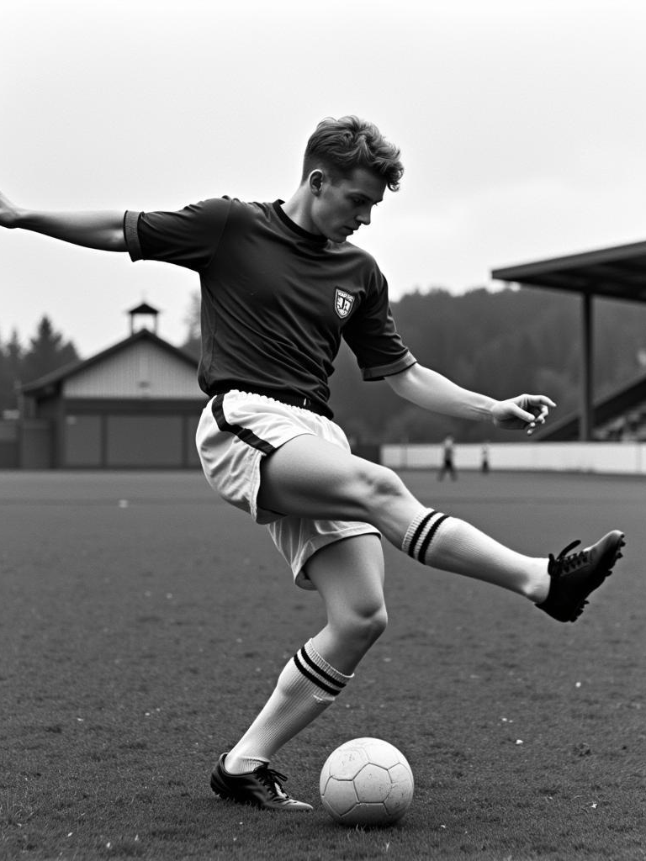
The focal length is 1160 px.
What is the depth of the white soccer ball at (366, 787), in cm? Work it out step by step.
Opposite edges: (319, 782), (414, 782)
Actual size: about 31.4 cm
Size in the image = 414 - 319 = 95 px
Distance from the camera = focal length * actual size / size in the image = 1160 * 31.4 / 95 = 383.4 cm
